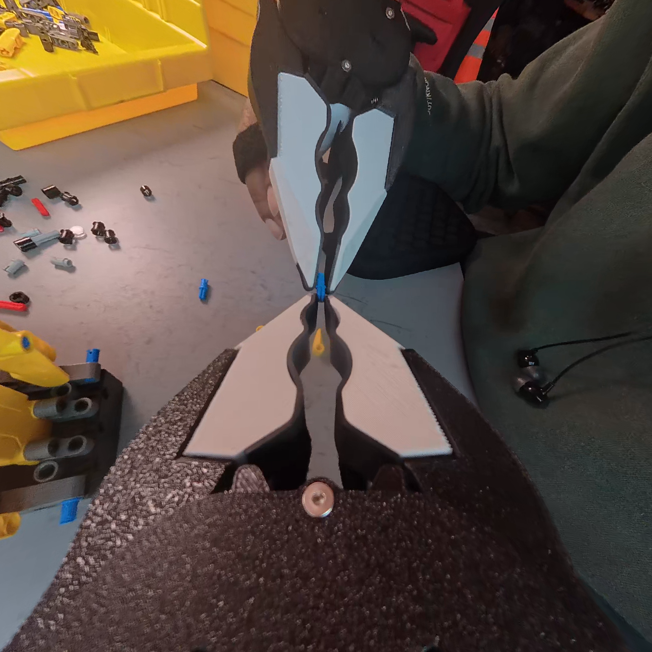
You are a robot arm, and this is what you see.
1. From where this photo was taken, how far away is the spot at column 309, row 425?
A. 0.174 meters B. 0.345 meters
A.
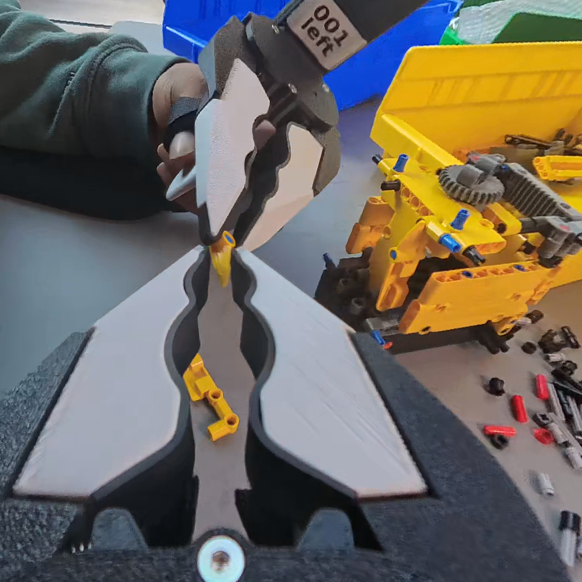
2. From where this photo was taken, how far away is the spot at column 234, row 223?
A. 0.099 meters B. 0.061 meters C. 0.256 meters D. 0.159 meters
D.
